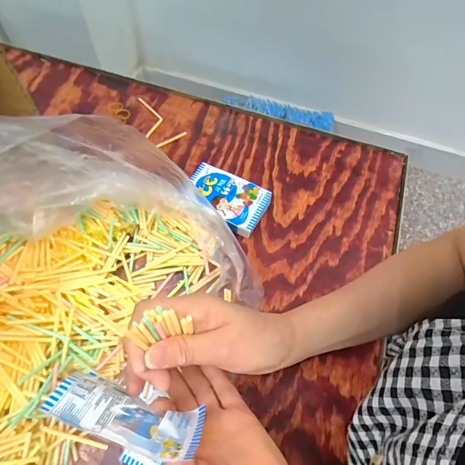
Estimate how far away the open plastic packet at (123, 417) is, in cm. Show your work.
Endpoints: (49, 395), (200, 441)
Real size ≈ 11.0 cm
Size in pixels = sqrt((200 - 49)^2 + (441 - 395)^2) = 158 px
Focal length ≈ 360 px
Distance = focal length * real size / size in pixels = 360 * 11.0 / 158 = 25.1 cm
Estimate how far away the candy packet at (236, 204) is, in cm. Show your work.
Endpoints: (190, 178), (263, 215)
Real size ≈ 11.0 cm
Size in pixels = sqrt((263 - 190)^2 + (215 - 178)^2) = 82 px
Distance = focal length * real size / size in pixels = 360 * 11.0 / 82 = 48.3 cm
